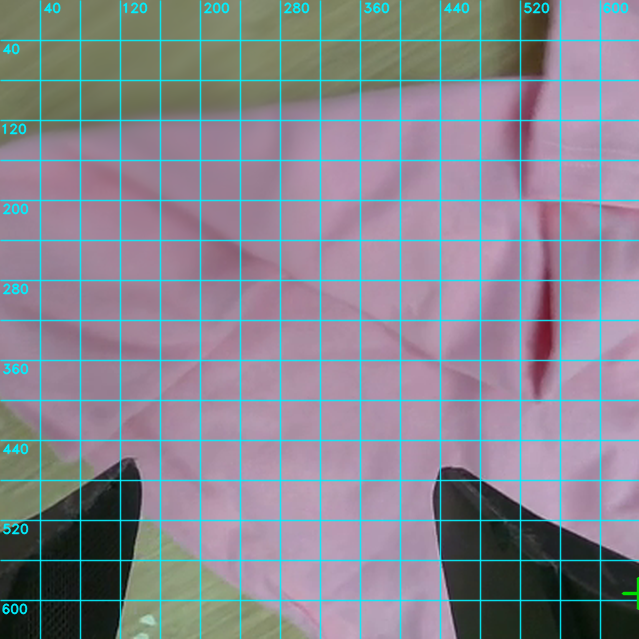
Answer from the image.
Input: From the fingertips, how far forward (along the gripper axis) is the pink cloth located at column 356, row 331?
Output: 115 millimeters
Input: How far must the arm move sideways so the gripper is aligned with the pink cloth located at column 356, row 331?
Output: 25 millimeters to the right
